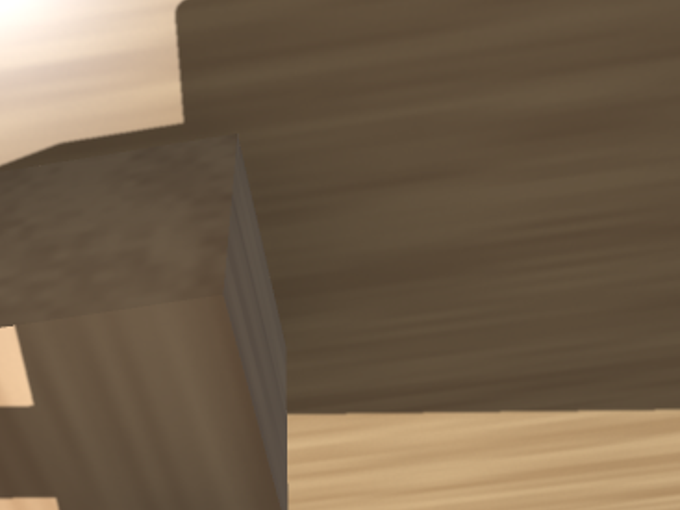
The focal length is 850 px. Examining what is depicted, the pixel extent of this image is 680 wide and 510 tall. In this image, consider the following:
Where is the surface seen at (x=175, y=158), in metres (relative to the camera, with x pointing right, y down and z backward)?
(-0.023, -0.013, -0.117)

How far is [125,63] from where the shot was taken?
11.5 cm

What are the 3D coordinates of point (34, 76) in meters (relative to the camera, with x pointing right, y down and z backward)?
(-0.041, -0.024, -0.115)

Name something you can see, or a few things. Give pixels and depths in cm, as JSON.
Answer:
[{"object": "cube", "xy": [97, 355], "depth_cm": 9.2}]

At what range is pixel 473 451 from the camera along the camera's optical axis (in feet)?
0.520

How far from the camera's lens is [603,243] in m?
0.135

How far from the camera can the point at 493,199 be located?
130mm

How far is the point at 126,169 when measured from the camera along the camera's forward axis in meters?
0.117

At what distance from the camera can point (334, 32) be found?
0.114 metres

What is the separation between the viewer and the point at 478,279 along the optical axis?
0.451 feet

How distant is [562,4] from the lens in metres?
0.114
